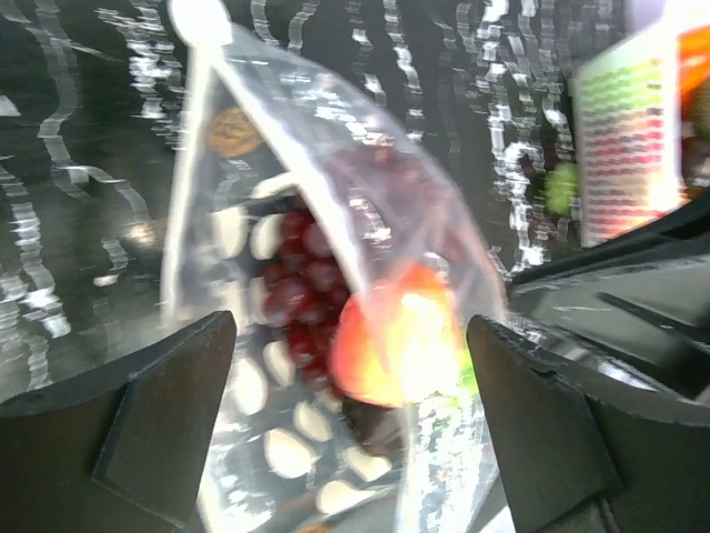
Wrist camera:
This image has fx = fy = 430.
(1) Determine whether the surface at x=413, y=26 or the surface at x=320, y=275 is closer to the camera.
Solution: the surface at x=320, y=275
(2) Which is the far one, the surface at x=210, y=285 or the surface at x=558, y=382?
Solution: the surface at x=210, y=285
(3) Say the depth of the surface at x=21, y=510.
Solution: about 61 mm
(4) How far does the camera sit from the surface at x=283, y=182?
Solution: about 291 mm
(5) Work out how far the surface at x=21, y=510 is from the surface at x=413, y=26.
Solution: about 373 mm
